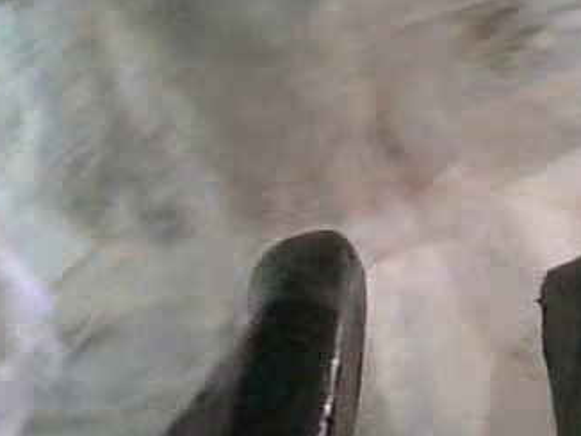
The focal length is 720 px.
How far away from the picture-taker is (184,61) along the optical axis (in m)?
0.980

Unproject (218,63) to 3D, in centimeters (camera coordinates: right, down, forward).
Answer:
(-9.3, -20.3, 99.0)

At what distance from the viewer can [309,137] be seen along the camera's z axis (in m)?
0.954

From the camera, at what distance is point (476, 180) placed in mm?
964

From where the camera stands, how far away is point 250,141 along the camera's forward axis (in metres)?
0.937

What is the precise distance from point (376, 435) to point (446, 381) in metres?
0.107

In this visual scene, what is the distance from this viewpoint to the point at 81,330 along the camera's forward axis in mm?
805

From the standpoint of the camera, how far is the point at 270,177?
0.915 meters

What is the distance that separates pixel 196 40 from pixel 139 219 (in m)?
0.278

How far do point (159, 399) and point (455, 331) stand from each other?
34.9 centimetres

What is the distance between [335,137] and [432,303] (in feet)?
0.842

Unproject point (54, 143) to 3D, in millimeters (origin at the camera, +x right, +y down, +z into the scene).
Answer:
(-276, -86, 899)

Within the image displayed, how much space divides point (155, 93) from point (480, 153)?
0.439m

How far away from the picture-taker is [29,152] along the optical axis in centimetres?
89.1

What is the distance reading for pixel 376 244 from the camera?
889 millimetres

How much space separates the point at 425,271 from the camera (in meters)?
0.881

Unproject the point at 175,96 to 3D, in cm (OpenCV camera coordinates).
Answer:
(-14.3, -15.2, 95.2)

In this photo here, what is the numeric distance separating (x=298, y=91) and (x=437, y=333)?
14.80 inches
